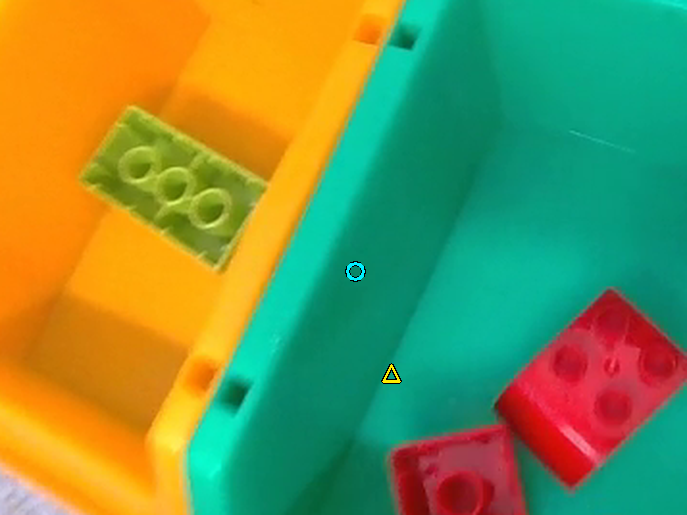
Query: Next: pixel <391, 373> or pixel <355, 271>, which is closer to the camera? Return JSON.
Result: {"value": "pixel <355, 271>"}
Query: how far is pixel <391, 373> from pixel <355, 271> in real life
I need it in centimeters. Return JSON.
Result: {"value_cm": 6.0}
